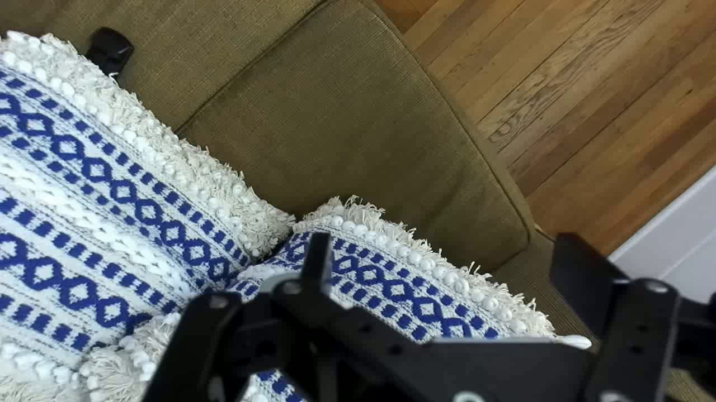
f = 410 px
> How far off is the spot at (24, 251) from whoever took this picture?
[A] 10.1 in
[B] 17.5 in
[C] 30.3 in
[B]
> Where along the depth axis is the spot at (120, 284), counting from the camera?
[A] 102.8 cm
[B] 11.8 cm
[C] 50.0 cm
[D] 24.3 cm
[C]
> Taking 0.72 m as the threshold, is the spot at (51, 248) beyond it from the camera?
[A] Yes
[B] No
[B]
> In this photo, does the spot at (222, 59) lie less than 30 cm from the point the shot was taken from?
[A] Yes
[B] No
[B]
